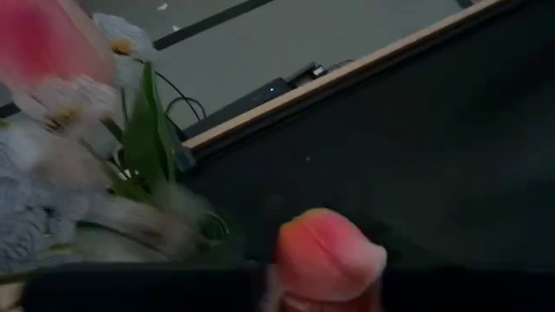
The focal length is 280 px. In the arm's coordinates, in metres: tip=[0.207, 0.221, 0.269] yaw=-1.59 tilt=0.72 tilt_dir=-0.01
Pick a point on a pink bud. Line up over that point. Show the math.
Pink bud: at (329, 258)
Spot straight below the gripper: (290, 250)
Gap right in the image ≈ 0.003 m
Gap up in the image ≈ -0.020 m
Image right, in the arm's axes = (cos(yaw), sin(yaw)) = (cos(-1.59), sin(-1.59)) = (-0.019, -1.000)
Image up, in the arm's axes = (-sin(yaw), cos(yaw)) = (1.000, -0.019)
Move = gap right × image right + gap up × image up = 0.003 × (-0.019, -1.000) + (-0.020) × (1.000, -0.019) = (-0.020, -0.003) m
Goal = tip + move = (0.207, 0.221) + (-0.020, -0.003) = (0.187, 0.218) m
Distance to move = √((-0.020)² + (-0.003)²) = 0.02022 m
Lined up already (within 0.02 m)? 0.02022 ≥ 0.02, so no
